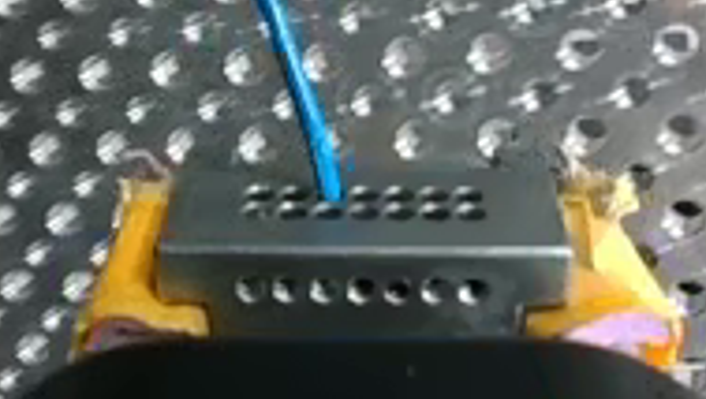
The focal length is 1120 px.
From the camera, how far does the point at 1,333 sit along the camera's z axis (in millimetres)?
322

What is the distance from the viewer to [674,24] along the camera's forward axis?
233 mm

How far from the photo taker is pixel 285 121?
27.0 centimetres

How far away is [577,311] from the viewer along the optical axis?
0.117 metres

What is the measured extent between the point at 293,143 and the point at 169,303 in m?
0.155

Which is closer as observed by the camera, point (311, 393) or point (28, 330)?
point (311, 393)

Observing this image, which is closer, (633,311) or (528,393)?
(528,393)

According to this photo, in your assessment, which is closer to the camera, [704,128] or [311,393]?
[311,393]

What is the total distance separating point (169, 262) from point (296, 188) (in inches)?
0.66

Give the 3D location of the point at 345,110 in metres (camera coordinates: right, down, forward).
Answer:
(-0.002, -0.021, 0.264)

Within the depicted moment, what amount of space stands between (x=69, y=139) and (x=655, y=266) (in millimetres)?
150

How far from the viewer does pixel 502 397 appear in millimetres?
83

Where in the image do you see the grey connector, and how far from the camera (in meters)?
(364, 244), 0.115 meters

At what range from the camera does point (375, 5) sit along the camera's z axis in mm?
251

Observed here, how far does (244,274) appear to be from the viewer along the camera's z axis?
117 mm

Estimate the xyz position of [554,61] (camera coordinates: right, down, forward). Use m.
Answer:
(0.044, -0.030, 0.244)

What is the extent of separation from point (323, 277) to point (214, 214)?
14 mm

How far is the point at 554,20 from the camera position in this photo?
24.0cm
